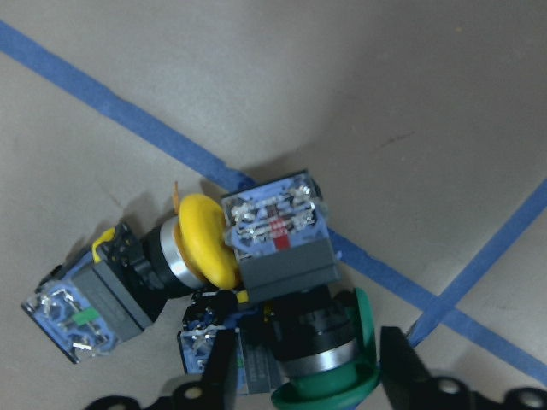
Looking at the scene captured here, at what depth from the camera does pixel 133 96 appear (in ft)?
0.52

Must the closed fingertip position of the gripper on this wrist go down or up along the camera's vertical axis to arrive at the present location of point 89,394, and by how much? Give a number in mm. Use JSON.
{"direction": "down", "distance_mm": 40}

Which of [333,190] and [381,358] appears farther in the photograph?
[333,190]

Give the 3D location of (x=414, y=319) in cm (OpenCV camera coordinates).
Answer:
(6.7, 5.7, 19.3)

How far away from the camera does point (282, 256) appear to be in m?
0.13

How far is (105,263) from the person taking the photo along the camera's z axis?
0.459ft

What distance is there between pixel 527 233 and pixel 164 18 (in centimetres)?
18.0

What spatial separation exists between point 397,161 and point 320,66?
51mm

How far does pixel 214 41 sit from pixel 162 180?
6.0cm

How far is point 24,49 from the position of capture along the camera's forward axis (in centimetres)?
15.1

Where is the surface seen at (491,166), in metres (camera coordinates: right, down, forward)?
(0.091, -0.016, 0.168)

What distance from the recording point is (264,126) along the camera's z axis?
162mm

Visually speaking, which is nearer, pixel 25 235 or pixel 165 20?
pixel 165 20

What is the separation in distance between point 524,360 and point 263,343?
14.4 cm

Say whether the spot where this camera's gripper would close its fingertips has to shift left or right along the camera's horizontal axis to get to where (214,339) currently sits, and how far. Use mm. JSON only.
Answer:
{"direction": "left", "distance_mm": 34}

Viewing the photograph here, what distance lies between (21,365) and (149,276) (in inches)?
4.35

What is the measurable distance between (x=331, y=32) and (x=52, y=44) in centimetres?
10.7

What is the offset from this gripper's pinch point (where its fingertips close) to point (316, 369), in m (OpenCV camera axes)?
(0.001, -0.004, -0.030)

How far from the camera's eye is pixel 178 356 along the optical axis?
0.20 metres

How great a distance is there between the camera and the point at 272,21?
149mm

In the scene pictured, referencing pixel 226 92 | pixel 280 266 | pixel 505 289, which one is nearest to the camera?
pixel 280 266

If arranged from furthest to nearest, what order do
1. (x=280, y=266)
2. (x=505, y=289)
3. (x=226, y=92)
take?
(x=505, y=289)
(x=226, y=92)
(x=280, y=266)

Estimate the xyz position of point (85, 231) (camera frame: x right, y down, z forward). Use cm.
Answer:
(-8.5, 1.2, 17.5)

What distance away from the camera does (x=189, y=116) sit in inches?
6.31

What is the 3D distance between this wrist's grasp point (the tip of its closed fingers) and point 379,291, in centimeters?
4.9

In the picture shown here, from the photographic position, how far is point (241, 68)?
0.508 ft

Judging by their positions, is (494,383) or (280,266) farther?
(494,383)
